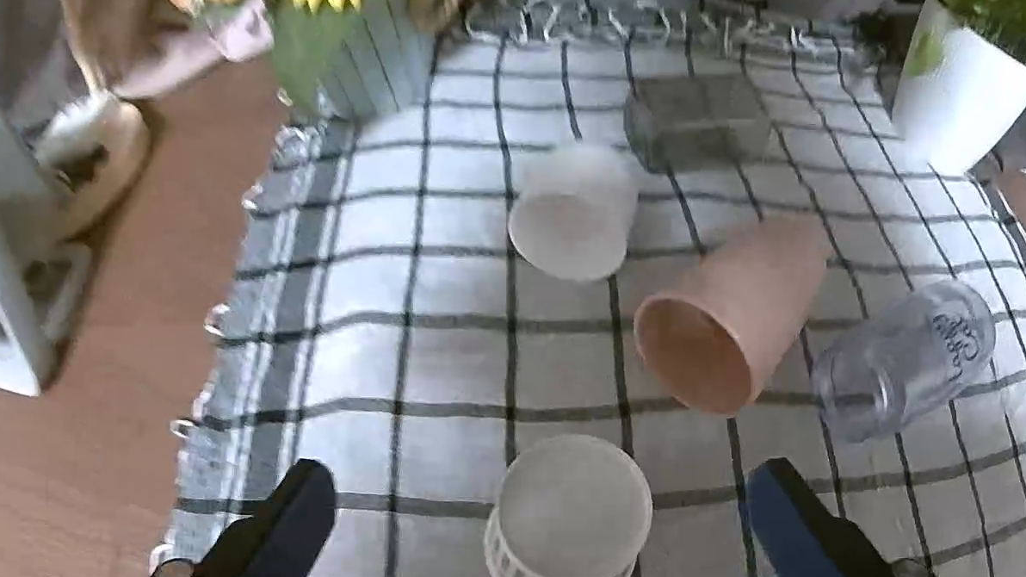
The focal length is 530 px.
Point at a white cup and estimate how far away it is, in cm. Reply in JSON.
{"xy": [575, 220], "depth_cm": 28.7}
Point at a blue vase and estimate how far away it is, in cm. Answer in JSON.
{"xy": [367, 50], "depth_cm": 34.5}
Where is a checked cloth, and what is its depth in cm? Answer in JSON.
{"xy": [391, 281], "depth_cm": 32.1}
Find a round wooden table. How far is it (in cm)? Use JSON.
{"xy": [119, 336], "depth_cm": 29.9}
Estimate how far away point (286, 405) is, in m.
0.275
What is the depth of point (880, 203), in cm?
37.8
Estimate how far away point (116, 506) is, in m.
0.235
